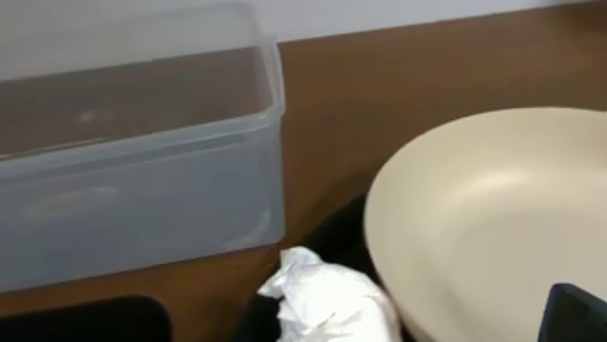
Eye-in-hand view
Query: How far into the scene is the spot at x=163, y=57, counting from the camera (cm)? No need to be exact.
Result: That's 46 centimetres.
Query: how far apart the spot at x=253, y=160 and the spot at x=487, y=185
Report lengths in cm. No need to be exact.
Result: roughly 15 centimetres
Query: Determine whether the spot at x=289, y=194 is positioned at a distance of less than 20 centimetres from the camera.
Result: No
